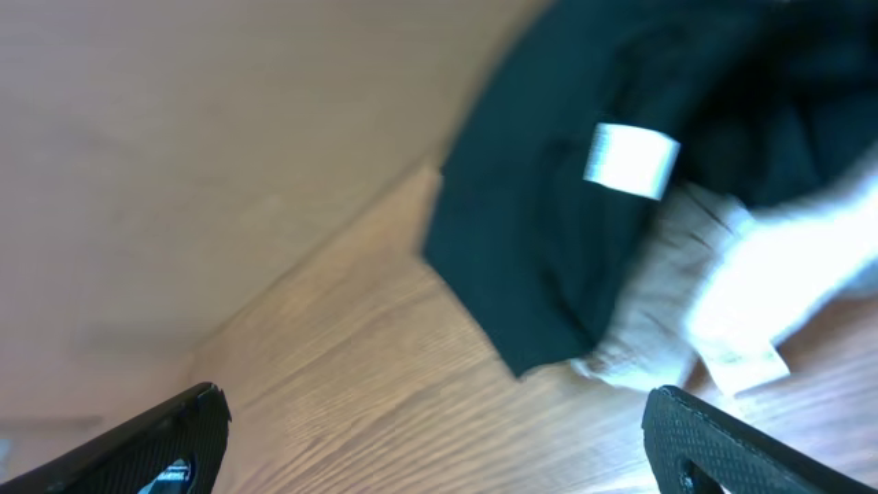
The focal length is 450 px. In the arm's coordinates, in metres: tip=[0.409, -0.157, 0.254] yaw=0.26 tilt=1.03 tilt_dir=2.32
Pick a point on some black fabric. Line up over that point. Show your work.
Black fabric: at (742, 76)
Going straight down, the gripper lands at: (689, 436)
Error right in the image ≈ 0.079 m
Error up in the image ≈ 0.148 m
Image right, in the arm's axes = (cos(yaw), sin(yaw)) = (cos(0.26), sin(0.26)) = (0.966, 0.257)
Image up, in the arm's axes = (-sin(yaw), cos(yaw)) = (-0.257, 0.966)
Move = error right × image right + error up × image up = 0.079 × (0.966, 0.257) + 0.148 × (-0.257, 0.966) = (0.038, 0.163) m
New position = tip + move = (0.409, -0.157) + (0.038, 0.163) = (0.447, 0.006) m
Length of the move = √(0.038² + 0.163²) = 0.167 m
Lined up before the move (within 0.02 m)? 0.167 ≥ 0.02, so no
